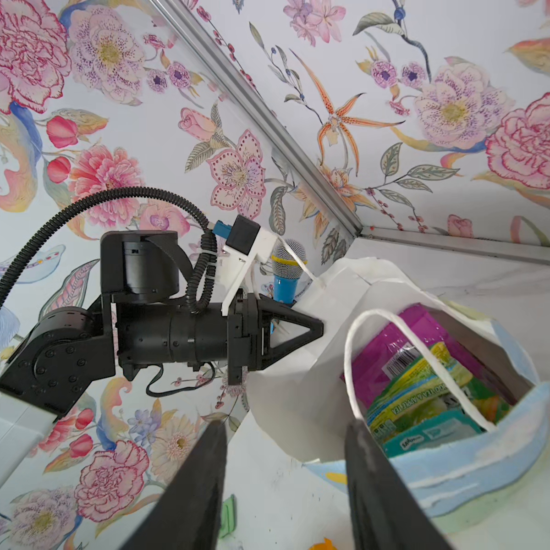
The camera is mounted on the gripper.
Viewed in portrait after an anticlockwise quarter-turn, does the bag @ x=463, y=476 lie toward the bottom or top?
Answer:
top
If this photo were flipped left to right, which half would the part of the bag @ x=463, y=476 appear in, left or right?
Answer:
left
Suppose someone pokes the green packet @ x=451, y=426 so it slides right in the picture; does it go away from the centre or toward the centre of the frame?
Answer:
away from the centre
